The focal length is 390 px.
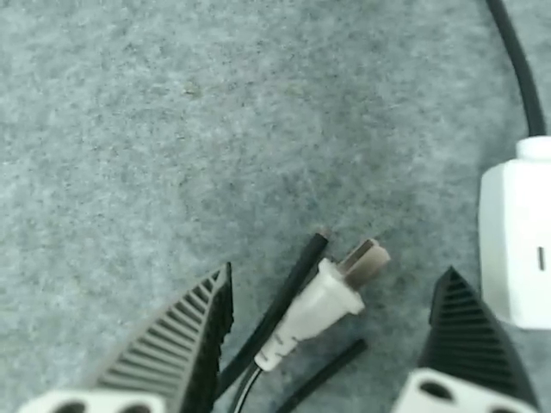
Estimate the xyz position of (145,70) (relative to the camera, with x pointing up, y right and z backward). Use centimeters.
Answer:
(5.3, -5.0, -15.1)

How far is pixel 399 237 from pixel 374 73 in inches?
2.40

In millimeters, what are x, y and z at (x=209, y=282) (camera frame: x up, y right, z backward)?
(-21, -18, -110)

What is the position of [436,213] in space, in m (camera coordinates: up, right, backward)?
(-0.002, 0.056, -0.135)

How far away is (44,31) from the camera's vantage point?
0.513 ft

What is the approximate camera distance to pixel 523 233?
113mm

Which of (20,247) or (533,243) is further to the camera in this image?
(20,247)

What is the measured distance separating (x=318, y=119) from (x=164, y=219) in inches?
2.66

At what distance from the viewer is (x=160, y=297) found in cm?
13.9

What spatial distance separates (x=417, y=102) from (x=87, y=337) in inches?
5.72

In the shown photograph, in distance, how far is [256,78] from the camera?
147 mm

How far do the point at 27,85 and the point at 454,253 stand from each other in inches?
6.78

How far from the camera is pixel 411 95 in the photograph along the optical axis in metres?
0.141

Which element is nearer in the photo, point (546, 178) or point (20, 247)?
point (546, 178)

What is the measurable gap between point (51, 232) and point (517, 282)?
6.17 inches

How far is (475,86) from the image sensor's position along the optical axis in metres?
0.140

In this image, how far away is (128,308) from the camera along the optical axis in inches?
5.47

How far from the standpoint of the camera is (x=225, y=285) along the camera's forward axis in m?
0.111

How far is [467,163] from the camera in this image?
5.38 inches

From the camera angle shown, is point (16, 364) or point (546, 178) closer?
point (546, 178)

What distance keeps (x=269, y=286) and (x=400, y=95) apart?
0.084 m
